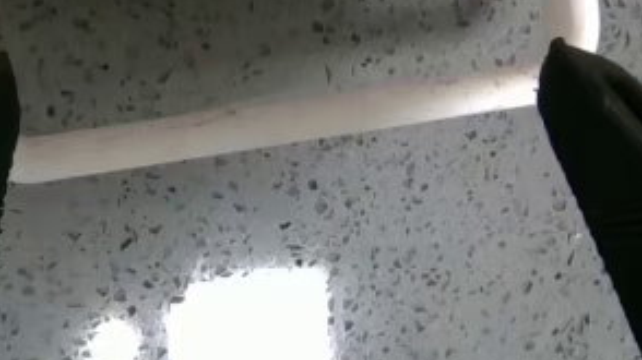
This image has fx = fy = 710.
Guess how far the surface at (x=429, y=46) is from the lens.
20.9 cm.

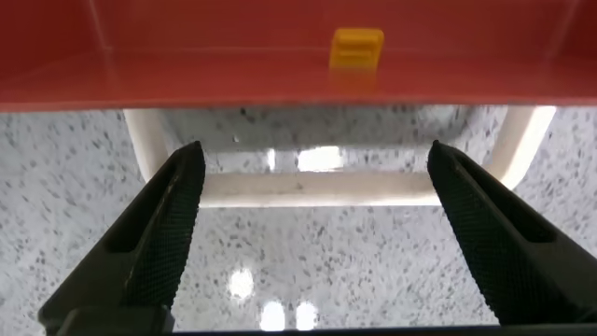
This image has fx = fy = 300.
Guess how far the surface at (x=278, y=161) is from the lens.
15.0 cm.

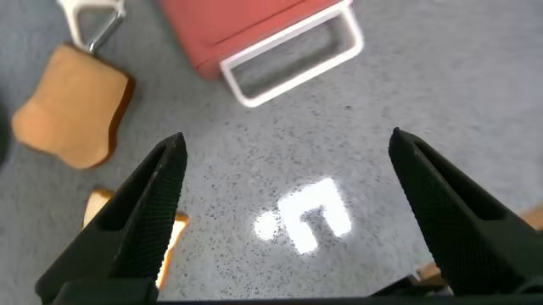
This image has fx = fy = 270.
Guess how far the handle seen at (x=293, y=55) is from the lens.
32.8 cm.

